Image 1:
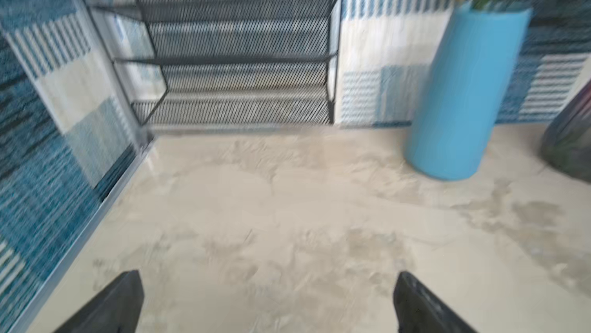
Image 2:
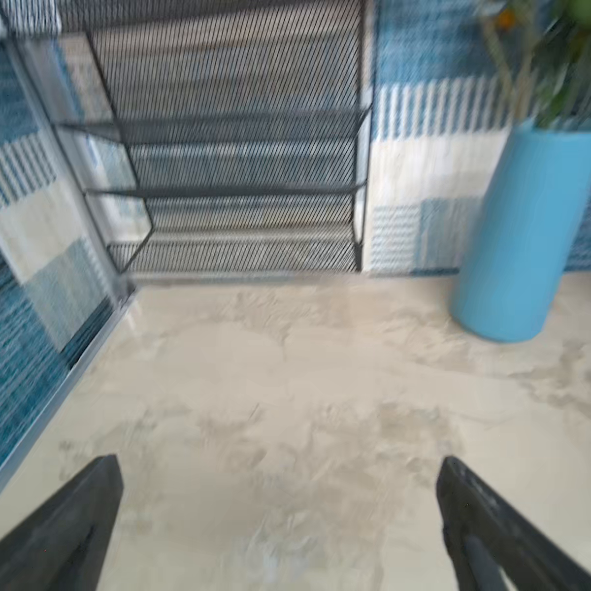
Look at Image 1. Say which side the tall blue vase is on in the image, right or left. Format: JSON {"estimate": "right"}
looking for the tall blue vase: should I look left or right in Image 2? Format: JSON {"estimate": "right"}
